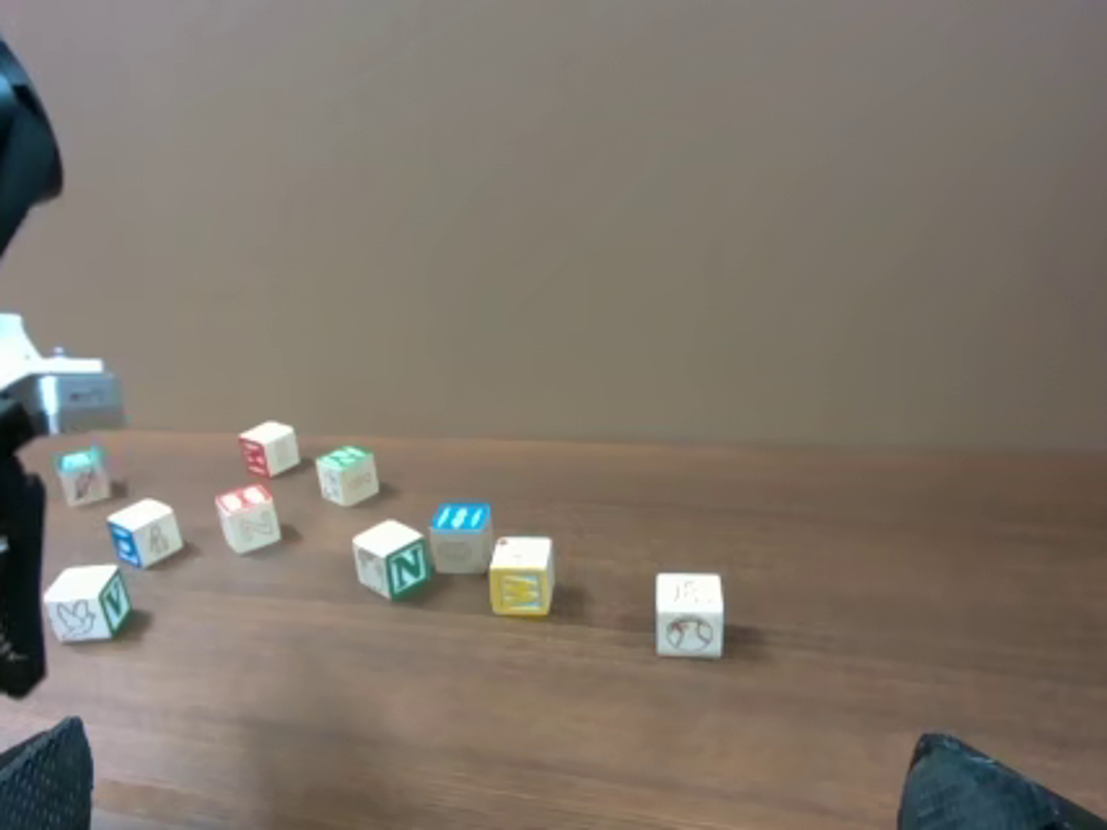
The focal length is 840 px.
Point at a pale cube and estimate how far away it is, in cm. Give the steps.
Location: (688, 592)
Opposite edges: (689, 574), (689, 654)
Size in the image = 654 − 574 = 80 px
True size ≈ 3.8 cm
Distance from the camera = focal length × true size / size in the image = 840 × 3.8 / 80 = 39.9 cm
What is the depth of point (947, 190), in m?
0.519
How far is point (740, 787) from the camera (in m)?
0.328
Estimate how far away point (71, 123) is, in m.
0.646
